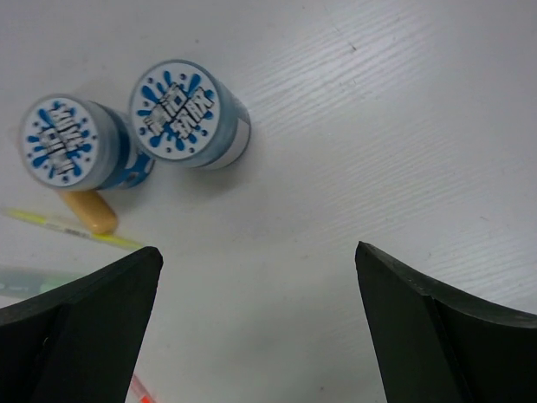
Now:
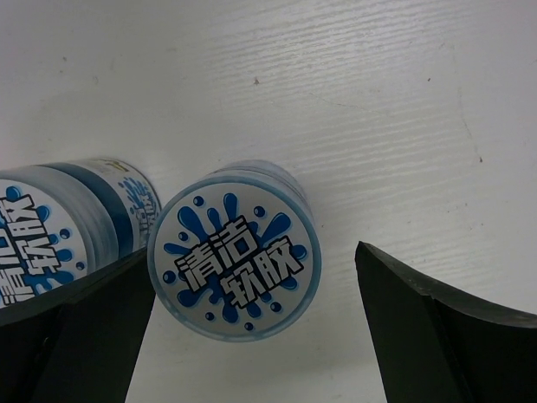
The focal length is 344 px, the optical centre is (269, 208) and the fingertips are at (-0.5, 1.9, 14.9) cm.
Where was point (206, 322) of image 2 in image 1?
[167, 154]
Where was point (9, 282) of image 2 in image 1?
[58, 160]
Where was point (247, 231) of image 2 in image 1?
[179, 90]
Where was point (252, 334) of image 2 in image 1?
[194, 155]
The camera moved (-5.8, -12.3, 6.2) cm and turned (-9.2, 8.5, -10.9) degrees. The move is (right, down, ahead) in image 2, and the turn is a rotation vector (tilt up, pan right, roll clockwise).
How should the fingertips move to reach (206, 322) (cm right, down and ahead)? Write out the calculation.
Same point in image 1: (167, 154)
Lens distortion: small
Without the rotation = (167, 154) rotated by (9.2, -8.5, 10.9) degrees = (122, 65)
Shift in y = 65 − 322 = -257 px
Pixels from centre = 65 − 208 = -143 px
Depth = (focal length × move down − pixels from centre × move ahead) / shift = (344 × (-12.3) − (-143) × 6.2) / (-257) = (-4231.2 − (-886.6)) / (-257) = -3344.6 / (-257) = 13.0 cm
Right of the camera = (x − centre x) × depth / focal length = (206 − 269) × 13.0 / 344 = -2.4 cm
Down from the camera = (y − centre y) × depth / focal length = (322 − 208) × 13.0 / 344 = 4.3 cm
From the fingertips = (right, down, depth) − fingertips = (-2.4, 4.3, 13.0) − (-0.5, 1.9, 14.9) = (-1.9, 2.4, -1.9) cm
Is that point where the fingertips would close? maybe
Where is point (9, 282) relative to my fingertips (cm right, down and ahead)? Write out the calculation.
Same point in image 1: (58, 160)
Lens distortion: small
Without the rotation = (58, 160) rotated by (9.2, -8.5, 10.9) degrees = (-12, 41)
Shift in y = 41 − 282 = -241 px
Pixels from centre = 41 − 208 = -167 px
Depth = (focal length × move down − pixels from centre × move ahead) / shift = (344 × (-12.3) − (-167) × 6.2) / (-241) = (-4231.2 − (-1035.4)) / (-241) = -3195.8 / (-241) = 13.3 cm
Right of the camera = (x − centre x) × depth / focal length = (9 − 269) × 13.3 / 344 = -10.1 cm
Down from the camera = (y − centre y) × depth / focal length = (282 − 208) × 13.3 / 344 = 2.9 cm
From the fingertips = (right, down, depth) − fingertips = (-10.1, 2.9, 13.3) − (-0.5, 1.9, 14.9) = (-9.6, 1.0, -1.6) cm
Is that point where the fingertips would close? no
